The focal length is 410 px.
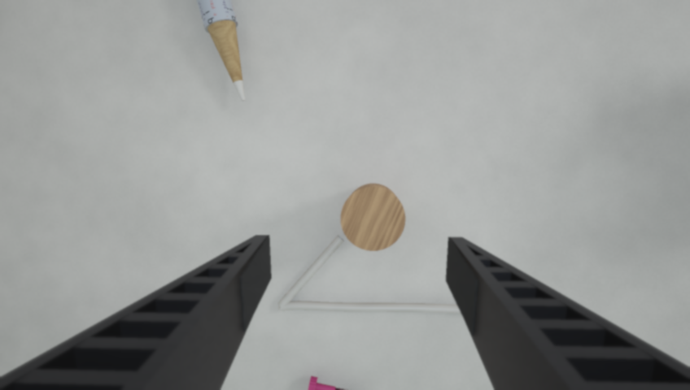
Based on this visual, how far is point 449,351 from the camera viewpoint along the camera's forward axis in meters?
0.228

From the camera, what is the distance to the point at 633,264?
0.217m

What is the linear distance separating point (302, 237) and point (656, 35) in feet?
0.700

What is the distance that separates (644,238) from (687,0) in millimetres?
123

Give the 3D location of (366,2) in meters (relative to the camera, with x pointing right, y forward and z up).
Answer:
(0.012, 0.218, 0.104)

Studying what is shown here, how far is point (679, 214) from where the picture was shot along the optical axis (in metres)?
0.214

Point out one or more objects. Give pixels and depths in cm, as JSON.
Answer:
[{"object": "cylinder", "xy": [373, 218], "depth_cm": 18.5}]

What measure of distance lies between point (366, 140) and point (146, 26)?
0.139m

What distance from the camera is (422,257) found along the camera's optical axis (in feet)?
0.739

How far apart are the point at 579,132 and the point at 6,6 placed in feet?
1.074

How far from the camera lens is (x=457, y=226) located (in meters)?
0.223

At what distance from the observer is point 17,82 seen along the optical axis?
23.5cm

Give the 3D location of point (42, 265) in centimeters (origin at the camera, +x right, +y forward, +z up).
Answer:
(-18.0, 24.2, -4.2)

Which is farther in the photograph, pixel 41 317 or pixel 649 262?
pixel 41 317

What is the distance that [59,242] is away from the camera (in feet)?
0.787

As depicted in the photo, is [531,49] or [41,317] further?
[41,317]

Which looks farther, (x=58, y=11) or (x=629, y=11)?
(x=58, y=11)

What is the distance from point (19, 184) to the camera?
23.9cm
